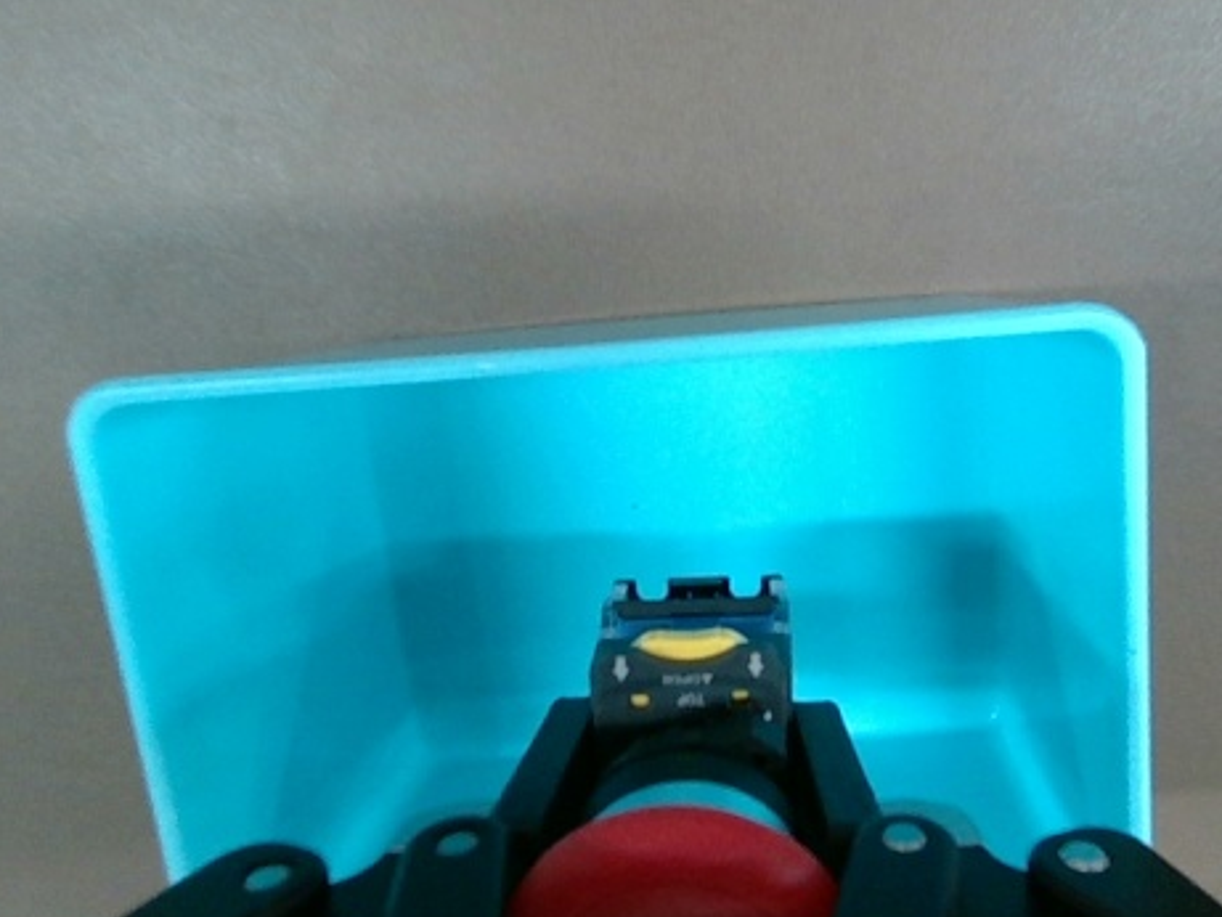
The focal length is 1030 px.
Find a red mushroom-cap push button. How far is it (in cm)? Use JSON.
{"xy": [664, 899], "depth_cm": 10.0}
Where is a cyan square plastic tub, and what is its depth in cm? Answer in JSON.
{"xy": [255, 571], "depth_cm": 16.9}
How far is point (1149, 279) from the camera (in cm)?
19.8
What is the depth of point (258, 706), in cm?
16.7
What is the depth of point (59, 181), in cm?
19.9
